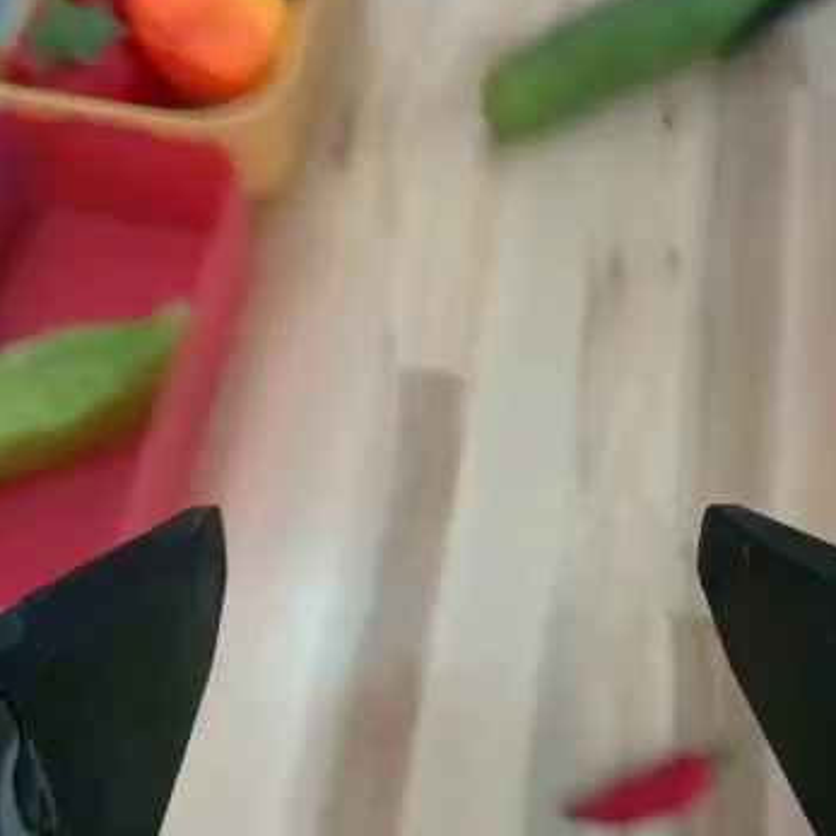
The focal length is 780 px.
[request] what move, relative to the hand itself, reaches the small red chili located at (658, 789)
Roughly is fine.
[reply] Right by 3 in / down by 7 in / forward by 5 in.
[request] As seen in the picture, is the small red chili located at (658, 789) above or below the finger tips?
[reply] Below.
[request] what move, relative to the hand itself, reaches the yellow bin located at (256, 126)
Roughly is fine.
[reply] Left by 3 in / up by 2 in / forward by 9 in.
